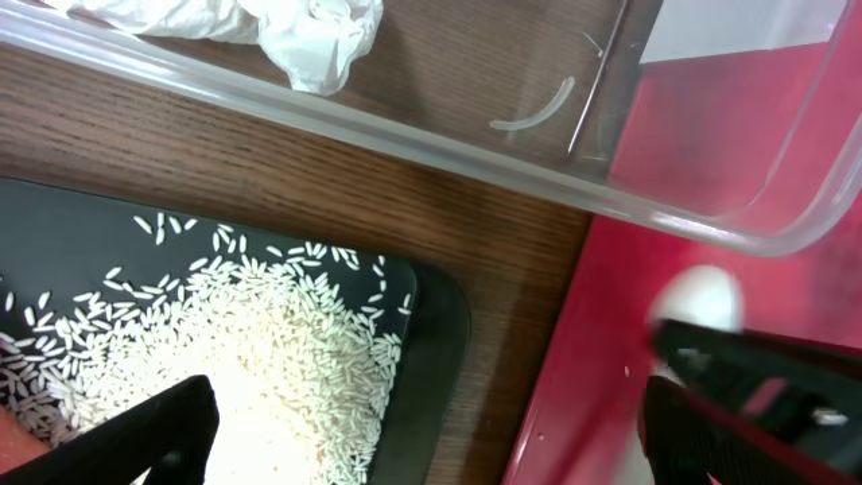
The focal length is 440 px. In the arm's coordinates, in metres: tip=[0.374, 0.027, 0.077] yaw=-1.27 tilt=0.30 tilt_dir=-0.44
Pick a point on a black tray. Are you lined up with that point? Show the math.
Black tray: at (73, 236)
Spot straight below the gripper: (385, 278)
Gap right in the picture ≈ -0.107 m
Gap up in the picture ≈ 0.022 m
Picture right, in the arm's axes = (cos(yaw), sin(yaw)) = (cos(-1.27), sin(-1.27)) = (0.296, -0.955)
Picture up, in the arm's axes = (-sin(yaw), cos(yaw)) = (0.955, 0.296)
Move = gap right · picture right + gap up · picture up = -0.107 · (0.296, -0.955) + 0.022 · (0.955, 0.296) = (-0.011, 0.109) m
Target = tip + move = (0.374, 0.027) + (-0.011, 0.109) = (0.363, 0.136) m
Length of the move = √((-0.011)² + 0.109²) = 0.110 m
Lined up (within 0.02 m)? 0.110 ≥ 0.02, so no
